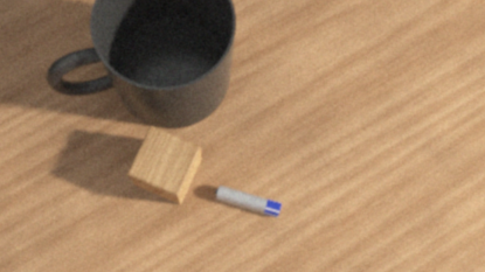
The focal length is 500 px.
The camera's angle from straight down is 18°.
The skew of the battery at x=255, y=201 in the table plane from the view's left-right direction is 16°.
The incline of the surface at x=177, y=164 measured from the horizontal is 0°.
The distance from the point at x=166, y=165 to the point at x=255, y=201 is 66 millimetres.
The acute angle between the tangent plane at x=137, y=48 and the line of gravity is 90°.
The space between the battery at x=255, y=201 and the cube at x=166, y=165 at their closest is 19 millimetres.
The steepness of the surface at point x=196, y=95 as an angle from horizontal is 90°.
